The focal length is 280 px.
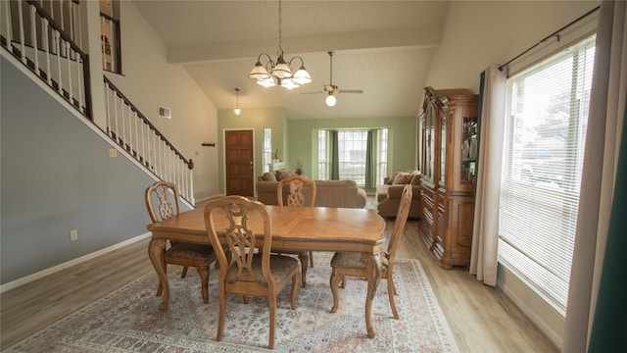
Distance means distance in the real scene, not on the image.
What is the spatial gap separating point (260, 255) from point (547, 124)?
8.01ft

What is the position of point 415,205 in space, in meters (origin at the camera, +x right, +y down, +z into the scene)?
(1.91, 0.54, 5.20)

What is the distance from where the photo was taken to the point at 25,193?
9.13ft

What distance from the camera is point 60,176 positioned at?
3082 millimetres

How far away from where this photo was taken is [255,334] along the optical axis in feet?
6.57

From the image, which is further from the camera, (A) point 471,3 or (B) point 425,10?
(B) point 425,10

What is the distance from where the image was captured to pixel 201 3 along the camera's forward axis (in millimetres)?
5137

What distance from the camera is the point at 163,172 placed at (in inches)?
212

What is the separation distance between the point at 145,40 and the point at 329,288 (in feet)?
20.3

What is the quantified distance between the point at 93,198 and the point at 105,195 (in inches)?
6.2

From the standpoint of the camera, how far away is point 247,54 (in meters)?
5.91

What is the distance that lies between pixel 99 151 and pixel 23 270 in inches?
57.6

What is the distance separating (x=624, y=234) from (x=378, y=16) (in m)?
5.03

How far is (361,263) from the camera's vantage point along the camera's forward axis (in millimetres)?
2086

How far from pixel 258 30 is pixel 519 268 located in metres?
5.73

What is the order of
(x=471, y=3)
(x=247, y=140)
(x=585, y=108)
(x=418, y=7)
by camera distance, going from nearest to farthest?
1. (x=585, y=108)
2. (x=471, y=3)
3. (x=418, y=7)
4. (x=247, y=140)

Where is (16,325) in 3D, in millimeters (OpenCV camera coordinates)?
(-2260, 1128, 2115)

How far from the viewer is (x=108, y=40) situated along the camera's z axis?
16.7ft

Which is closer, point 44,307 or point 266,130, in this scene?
point 44,307

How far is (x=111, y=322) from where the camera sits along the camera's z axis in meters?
2.15

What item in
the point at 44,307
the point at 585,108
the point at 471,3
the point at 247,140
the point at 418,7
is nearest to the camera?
the point at 585,108

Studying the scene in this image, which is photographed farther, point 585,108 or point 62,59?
point 62,59

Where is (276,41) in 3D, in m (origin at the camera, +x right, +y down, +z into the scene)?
(-0.76, -2.77, 5.72)
